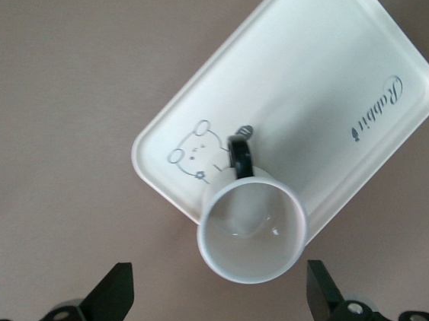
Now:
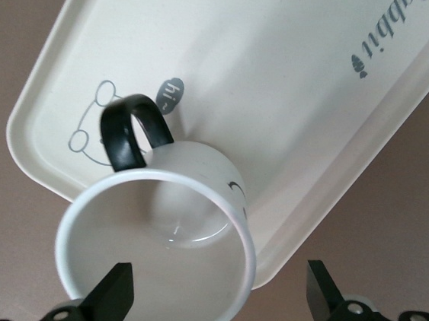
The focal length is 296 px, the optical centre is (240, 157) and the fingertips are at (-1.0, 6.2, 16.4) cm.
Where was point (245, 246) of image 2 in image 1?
[303, 223]
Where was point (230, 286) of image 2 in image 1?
[285, 252]
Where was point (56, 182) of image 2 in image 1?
[156, 183]
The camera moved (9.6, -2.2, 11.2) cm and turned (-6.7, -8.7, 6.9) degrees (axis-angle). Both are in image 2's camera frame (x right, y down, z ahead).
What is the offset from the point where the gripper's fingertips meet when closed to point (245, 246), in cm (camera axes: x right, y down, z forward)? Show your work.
In image 1: (303, 223)
Lens distortion: small
With the camera's turn undone = (303, 223) rotated by (6.7, 8.7, -6.9) degrees = (356, 179)
Disparity in x = 356 - 245 = 111 px
Pixels from centre = 356 - 240 = 116 px
Depth = (focal length * move right - pixels from centre * move ahead) / disparity = (296 * 9.6 - 116 * 11.2) / 111 = (2841.6 - 1299.2) / 111 = 1542.4 / 111 = 13.9 cm
Right of the camera = (x - centre x) * depth / focal length = (245 - 240) * 13.9 / 296 = 0.2 cm
Down from the camera = (y - centre y) * depth / focal length = (246 - 157) * 13.9 / 296 = 4.2 cm
Offset = (right, down, depth) - fingertips = (0.2, 4.2, 13.9) - (-1.0, 6.2, 16.4) = (1.2, -2.0, -2.5) cm
Between the fingers? no
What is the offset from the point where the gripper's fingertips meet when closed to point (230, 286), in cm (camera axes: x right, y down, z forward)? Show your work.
In image 1: (285, 252)
Lens distortion: small
With the camera's turn undone = (285, 252) rotated by (6.7, 8.7, -6.9) degrees = (340, 209)
Disparity in x = 340 - 230 = 110 px
Pixels from centre = 340 - 240 = 100 px
Depth = (focal length * move right - pixels from centre * move ahead) / disparity = (296 * 9.6 - 100 * 11.2) / 110 = (2841.6 - 1120) / 110 = 1721.6 / 110 = 15.7 cm
Right of the camera = (x - centre x) * depth / focal length = (230 - 240) * 15.7 / 296 = -0.5 cm
Down from the camera = (y - centre y) * depth / focal length = (286 - 157) * 15.7 / 296 = 6.8 cm
Offset = (right, down, depth) - fingertips = (-0.5, 6.8, 15.7) - (-1.0, 6.2, 16.4) = (0.5, 0.6, -0.7) cm
Between the fingers? yes
